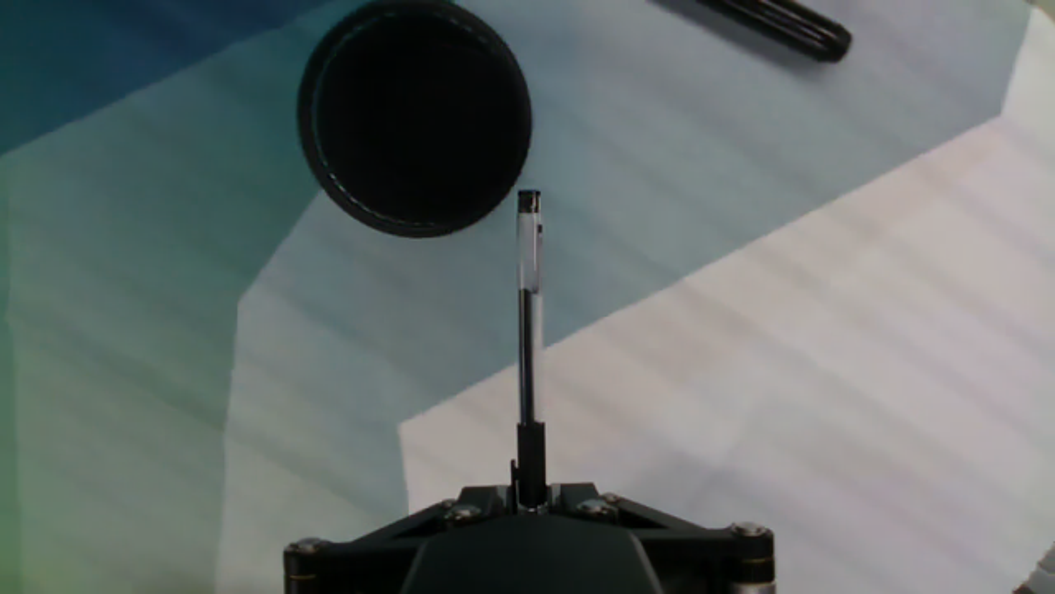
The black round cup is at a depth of 38.0 cm.
